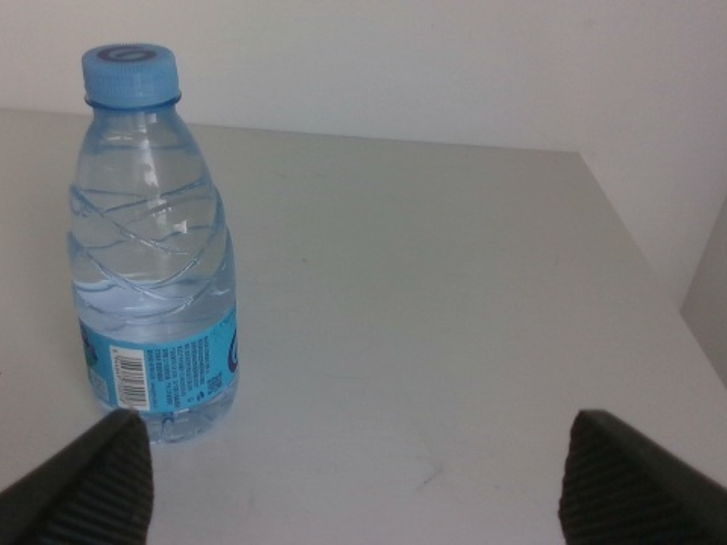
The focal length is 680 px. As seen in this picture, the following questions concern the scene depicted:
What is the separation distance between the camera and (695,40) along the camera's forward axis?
572 millimetres

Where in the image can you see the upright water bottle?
[156,249]

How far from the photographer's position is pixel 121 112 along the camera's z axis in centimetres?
22.2

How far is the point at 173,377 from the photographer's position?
10.82 inches

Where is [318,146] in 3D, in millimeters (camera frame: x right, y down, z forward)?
(-40, -112, 604)

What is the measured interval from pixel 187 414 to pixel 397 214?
0.850 ft

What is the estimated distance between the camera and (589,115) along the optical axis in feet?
2.000

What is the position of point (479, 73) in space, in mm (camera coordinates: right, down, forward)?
(97, -168, 588)

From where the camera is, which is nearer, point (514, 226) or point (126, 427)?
point (126, 427)

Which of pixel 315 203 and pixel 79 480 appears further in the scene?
pixel 315 203

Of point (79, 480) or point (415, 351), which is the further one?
point (415, 351)

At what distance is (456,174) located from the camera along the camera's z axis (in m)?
0.574

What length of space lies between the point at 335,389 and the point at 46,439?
132 millimetres

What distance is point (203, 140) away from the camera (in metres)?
0.596

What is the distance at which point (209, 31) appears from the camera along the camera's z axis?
0.567 meters

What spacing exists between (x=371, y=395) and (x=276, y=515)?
0.083 m

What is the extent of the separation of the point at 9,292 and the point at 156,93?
0.695 ft

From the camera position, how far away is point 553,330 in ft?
1.287
